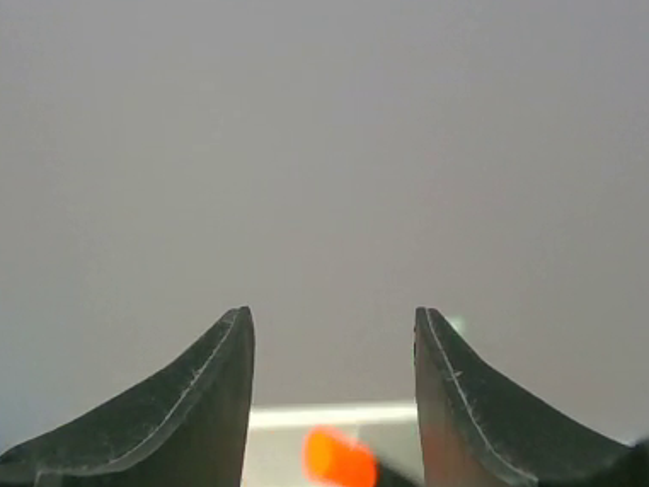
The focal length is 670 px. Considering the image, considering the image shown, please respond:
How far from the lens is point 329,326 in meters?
0.543

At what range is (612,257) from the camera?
1.584 ft

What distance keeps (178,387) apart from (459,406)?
4.2cm

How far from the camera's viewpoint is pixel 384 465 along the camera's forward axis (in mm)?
330

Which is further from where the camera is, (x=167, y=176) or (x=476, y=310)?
(x=476, y=310)

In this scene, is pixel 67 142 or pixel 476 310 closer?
pixel 67 142

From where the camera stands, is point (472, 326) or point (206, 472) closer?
point (206, 472)

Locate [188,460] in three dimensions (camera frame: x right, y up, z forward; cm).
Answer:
(-1.9, -3.0, 9.3)

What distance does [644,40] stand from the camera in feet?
1.257

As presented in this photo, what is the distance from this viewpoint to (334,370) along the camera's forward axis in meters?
0.575

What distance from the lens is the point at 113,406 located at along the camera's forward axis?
96 mm

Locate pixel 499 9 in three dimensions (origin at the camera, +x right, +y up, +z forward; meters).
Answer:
(0.102, 0.135, 0.379)

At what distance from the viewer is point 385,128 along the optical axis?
1.417 feet

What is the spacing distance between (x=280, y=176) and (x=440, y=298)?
16.1 centimetres

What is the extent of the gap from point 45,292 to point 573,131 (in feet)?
1.361

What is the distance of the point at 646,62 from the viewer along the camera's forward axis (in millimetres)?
391

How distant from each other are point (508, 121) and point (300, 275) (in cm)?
19.2

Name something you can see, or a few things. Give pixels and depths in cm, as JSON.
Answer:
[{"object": "orange cap", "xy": [341, 464], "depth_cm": 31.0}]
